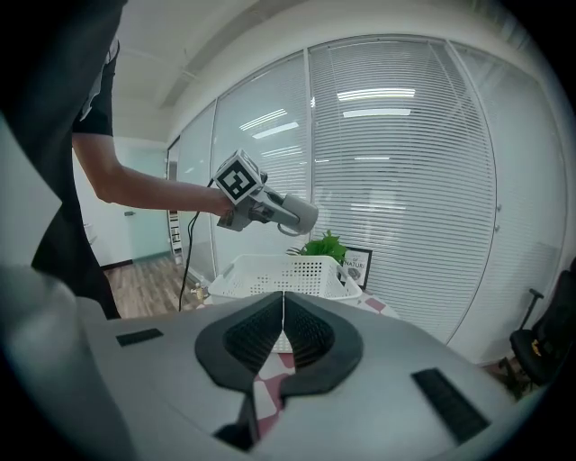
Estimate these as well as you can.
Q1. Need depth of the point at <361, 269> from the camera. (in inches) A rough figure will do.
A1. 25 in

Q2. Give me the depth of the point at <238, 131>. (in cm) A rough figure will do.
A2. 106 cm

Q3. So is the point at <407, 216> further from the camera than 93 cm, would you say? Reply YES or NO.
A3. NO

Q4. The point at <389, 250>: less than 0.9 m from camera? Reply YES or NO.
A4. YES

